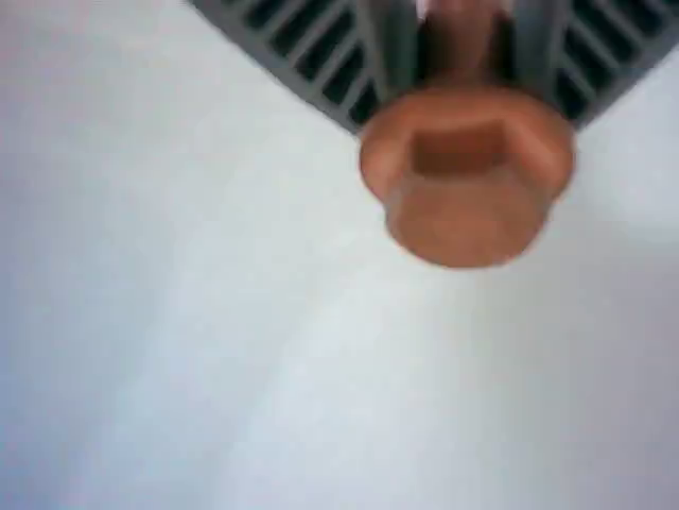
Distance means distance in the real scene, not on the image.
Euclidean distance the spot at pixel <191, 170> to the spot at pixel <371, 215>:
63 millimetres
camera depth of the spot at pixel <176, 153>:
157 millimetres
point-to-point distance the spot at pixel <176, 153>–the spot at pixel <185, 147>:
4 millimetres
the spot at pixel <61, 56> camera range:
144 millimetres
